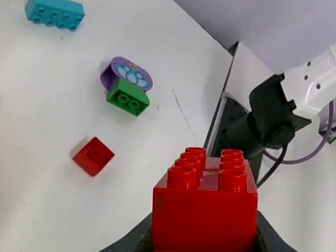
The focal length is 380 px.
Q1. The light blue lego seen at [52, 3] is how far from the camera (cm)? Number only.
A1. 51.3

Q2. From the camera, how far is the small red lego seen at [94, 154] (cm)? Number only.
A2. 44.4

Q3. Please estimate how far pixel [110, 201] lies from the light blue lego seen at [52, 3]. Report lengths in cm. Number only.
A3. 25.7

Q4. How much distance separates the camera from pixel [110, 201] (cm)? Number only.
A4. 44.7

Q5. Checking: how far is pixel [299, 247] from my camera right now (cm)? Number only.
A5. 61.2

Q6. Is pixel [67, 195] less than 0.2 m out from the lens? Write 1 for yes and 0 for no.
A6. 0

